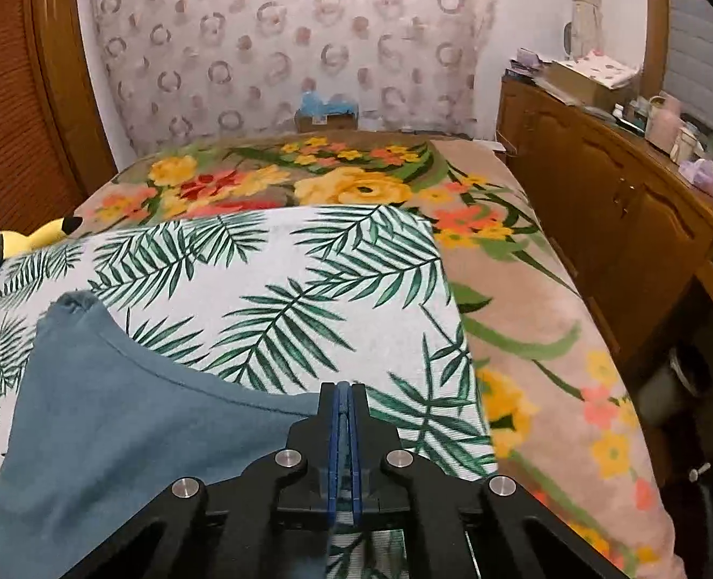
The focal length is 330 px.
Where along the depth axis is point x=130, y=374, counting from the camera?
Roughly 16.0 cm.

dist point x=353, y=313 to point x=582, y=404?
Around 46.5 cm.

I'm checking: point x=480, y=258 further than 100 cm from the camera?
no

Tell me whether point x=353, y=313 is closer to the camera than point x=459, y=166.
yes

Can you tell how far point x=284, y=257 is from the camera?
Point x=284, y=257 sits about 26.1 cm away.

